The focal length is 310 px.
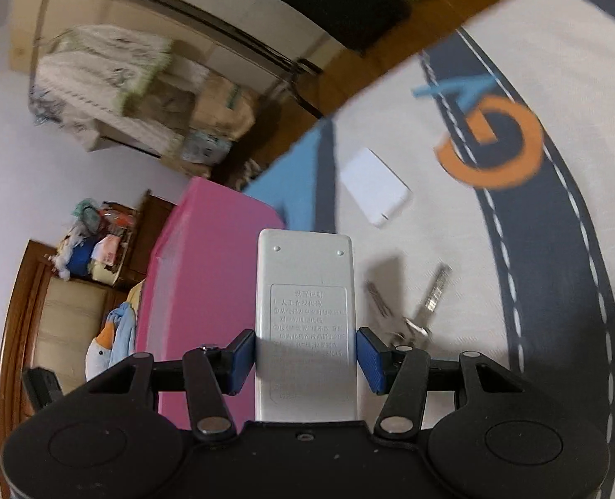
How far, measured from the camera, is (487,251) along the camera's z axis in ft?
0.489

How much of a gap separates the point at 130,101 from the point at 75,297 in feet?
3.026

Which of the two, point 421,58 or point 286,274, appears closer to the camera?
point 286,274

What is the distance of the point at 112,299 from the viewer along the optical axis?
121.9 centimetres

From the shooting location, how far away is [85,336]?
3.529 feet

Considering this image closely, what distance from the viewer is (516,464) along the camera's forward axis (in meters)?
0.037

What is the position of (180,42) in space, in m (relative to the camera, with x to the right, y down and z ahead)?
(-0.675, -1.128, 1.295)

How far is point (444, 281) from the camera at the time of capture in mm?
166

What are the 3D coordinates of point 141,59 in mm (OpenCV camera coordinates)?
(-794, -937, 1133)

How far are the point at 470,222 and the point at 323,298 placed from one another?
0.101 m

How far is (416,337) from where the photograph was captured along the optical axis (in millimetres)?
168

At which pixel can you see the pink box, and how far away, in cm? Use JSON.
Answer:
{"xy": [209, 269], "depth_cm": 26.2}

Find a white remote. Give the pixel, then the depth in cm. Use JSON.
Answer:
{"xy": [305, 302], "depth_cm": 13.2}

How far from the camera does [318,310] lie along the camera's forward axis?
0.430 feet

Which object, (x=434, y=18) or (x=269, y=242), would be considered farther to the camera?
(x=434, y=18)

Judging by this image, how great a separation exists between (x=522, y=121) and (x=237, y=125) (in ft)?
4.885

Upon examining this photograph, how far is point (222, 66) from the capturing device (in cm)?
147.2

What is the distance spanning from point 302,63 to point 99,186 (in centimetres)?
131.0
